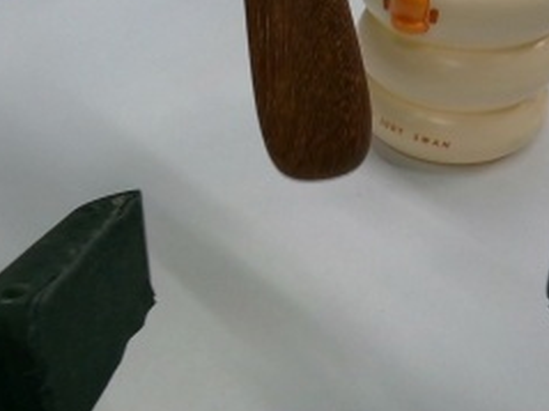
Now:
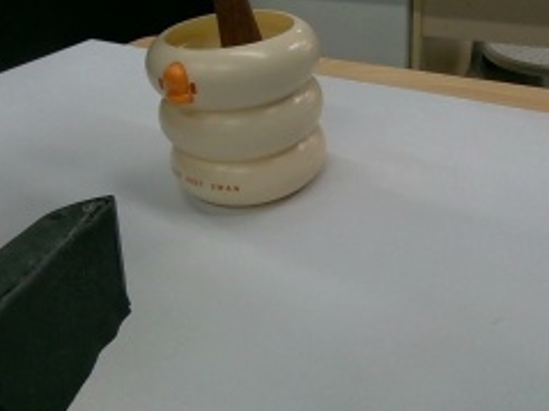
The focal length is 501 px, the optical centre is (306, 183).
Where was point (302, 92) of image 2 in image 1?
[548, 36]
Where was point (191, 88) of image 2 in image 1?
[431, 15]
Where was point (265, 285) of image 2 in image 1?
[479, 276]
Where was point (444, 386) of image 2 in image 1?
out of view
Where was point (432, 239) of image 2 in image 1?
out of view
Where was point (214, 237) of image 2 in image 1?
[408, 198]
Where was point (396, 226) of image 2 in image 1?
out of view
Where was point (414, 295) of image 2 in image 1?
out of view
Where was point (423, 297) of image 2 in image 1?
out of view
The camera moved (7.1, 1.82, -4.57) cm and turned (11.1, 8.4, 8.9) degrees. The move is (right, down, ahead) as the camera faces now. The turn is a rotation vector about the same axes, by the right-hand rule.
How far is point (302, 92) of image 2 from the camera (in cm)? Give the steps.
Match in image 1: (548, 36)
Lens distortion: small
With the camera's turn undone = (548, 36) rotated by (-11.1, -8.4, -8.9) degrees = (440, 115)
Shift in x = 440 − 302 = 138 px
Pixels from centre = 440 − 306 = 134 px
Depth = (focal length × move right − pixels from centre × move ahead) ÷ shift = (501 × 7.1 − 134 × (-4.57)) ÷ 138 = (3557.1 − (-612.38)) ÷ 138 = 4169.48 ÷ 138 = 30.2 cm
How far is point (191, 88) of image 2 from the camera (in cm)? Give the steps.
Match in image 1: (431, 15)
Lens distortion: small
With the camera's turn undone = (431, 15) rotated by (-11.1, -8.4, -8.9) degrees = (333, 109)
Shift in x = 333 − 191 = 142 px
Pixels from centre = 333 − 306 = 27 px
Depth = (focal length × move right − pixels from centre × move ahead) ÷ shift = (501 × 7.1 − 27 × (-4.57)) ÷ 142 = (3557.1 − (-123.39)) ÷ 142 = 3680.49 ÷ 142 = 25.9 cm
